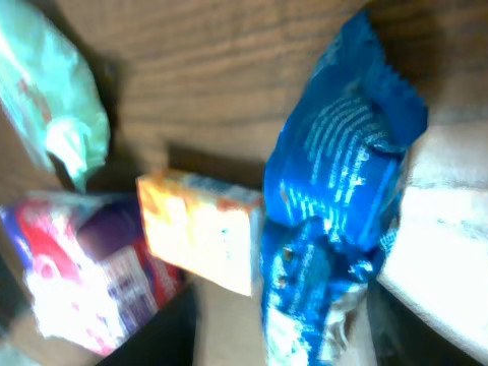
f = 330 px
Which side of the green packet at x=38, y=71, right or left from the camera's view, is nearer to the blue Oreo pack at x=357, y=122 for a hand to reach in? right
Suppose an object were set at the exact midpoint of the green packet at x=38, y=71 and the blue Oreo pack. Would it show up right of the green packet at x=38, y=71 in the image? yes
